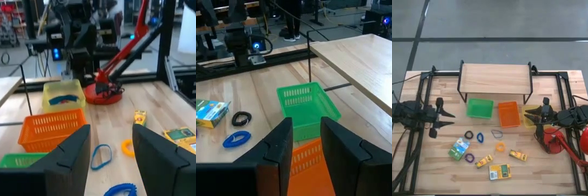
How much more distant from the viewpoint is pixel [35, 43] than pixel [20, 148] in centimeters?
65.3

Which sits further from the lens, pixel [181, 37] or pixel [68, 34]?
pixel [181, 37]

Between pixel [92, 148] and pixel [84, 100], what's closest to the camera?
pixel [92, 148]

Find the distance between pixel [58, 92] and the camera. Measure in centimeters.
66.1

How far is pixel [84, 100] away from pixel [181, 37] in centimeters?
489.9

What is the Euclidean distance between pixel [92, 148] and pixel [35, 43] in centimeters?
88.9

